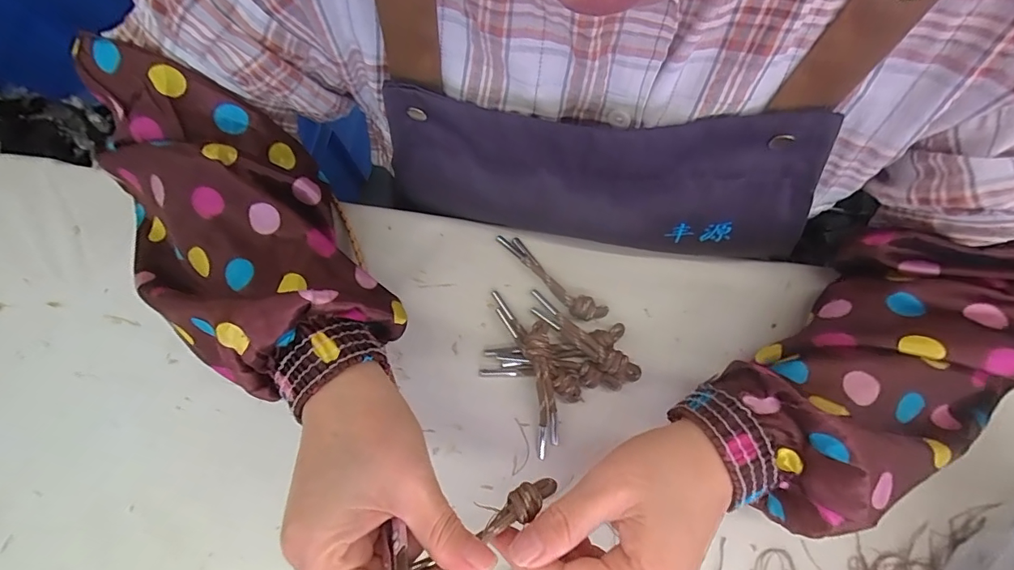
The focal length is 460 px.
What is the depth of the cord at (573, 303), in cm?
31.4
